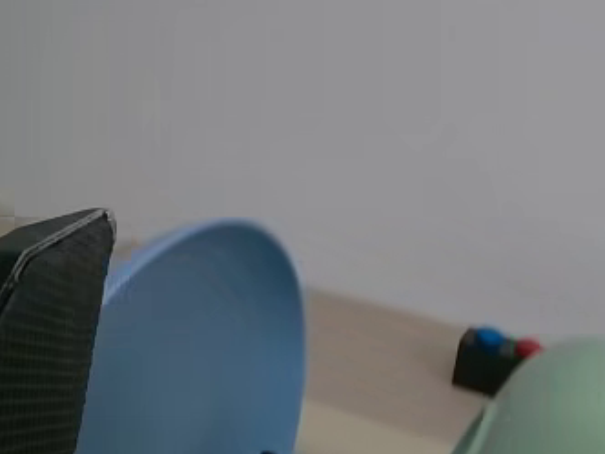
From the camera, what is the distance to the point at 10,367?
68 mm

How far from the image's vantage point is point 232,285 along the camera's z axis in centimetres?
26.7

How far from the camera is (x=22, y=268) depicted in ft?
0.237

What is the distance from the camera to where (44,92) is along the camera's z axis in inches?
30.44

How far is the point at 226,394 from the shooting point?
289 mm

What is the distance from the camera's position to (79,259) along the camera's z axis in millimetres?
87

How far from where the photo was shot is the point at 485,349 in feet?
1.797

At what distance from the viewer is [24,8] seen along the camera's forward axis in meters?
0.759
